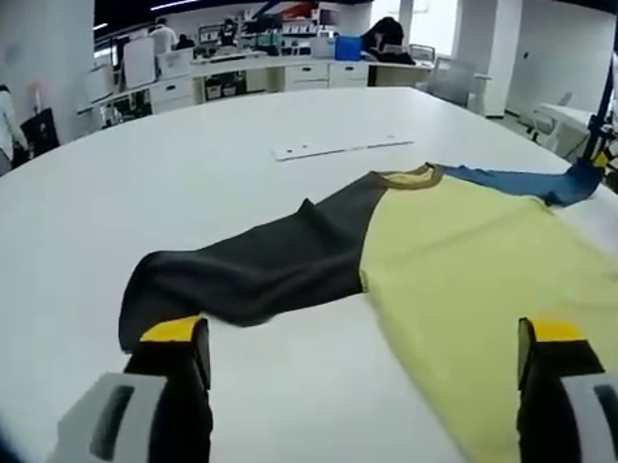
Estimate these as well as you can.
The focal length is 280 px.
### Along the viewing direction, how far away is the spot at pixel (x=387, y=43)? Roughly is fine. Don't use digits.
Three hundred twenty-five centimetres

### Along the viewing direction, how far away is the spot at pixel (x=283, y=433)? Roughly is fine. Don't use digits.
Fifteen centimetres

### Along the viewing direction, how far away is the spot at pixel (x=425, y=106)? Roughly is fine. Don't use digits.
Eighty centimetres

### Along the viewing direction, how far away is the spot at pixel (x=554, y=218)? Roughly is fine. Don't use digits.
Thirty centimetres

